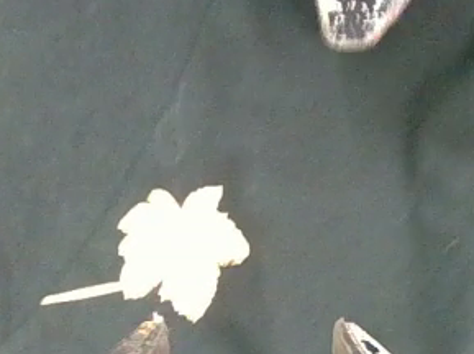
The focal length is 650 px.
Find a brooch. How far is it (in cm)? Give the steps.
Position in the image: (181, 249)
Endpoints: (122, 235), (204, 314)
Apparent size = √((204 − 122)² + (314 − 235)²) = 114 px
Physical size ≈ 3.9 cm
Depth = focal length × physical size / apparent size = 650 × 3.9 / 114 = 22.2 cm
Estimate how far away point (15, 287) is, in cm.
22.0
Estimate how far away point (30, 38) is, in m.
0.216
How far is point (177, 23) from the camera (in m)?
0.219
